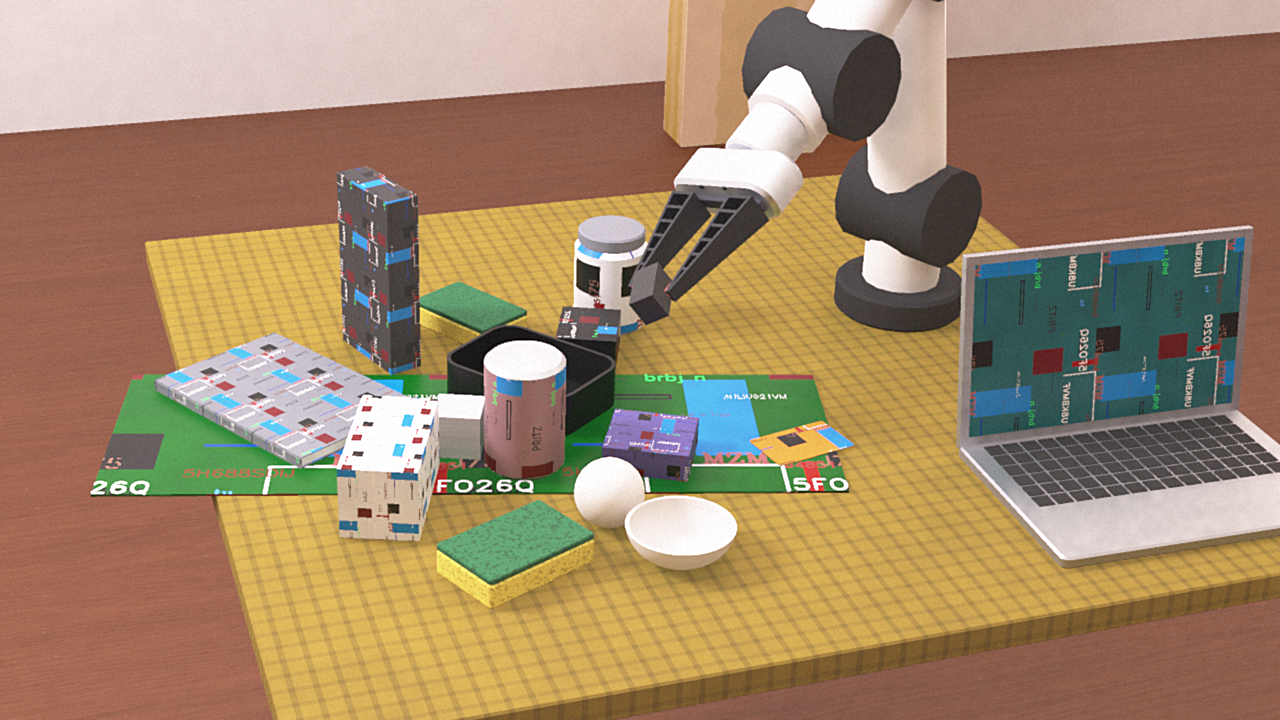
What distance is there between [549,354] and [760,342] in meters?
0.358

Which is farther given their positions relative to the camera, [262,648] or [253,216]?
[253,216]

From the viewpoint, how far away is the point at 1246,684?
2649mm

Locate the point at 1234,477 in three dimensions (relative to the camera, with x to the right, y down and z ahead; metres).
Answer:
(0.552, 0.109, 1.794)

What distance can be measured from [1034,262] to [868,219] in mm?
293

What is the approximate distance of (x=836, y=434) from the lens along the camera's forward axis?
186.1 cm

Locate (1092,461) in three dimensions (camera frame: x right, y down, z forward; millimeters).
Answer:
(424, 95, 1811)

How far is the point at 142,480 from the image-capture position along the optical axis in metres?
1.741

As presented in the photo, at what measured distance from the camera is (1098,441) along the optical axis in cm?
184.8

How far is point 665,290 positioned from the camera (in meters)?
1.790

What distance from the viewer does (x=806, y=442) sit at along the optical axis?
1.845m

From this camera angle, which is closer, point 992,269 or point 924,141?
point 992,269

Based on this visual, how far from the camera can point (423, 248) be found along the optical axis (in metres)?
2.228

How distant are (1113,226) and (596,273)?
7.698ft

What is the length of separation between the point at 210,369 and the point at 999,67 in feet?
11.435

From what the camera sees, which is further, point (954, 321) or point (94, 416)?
point (94, 416)

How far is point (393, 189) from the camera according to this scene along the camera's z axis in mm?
1885

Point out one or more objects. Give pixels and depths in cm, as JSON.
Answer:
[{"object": "laptop", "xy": [1116, 395], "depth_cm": 186.6}, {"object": "book", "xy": [276, 397], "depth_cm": 186.6}]
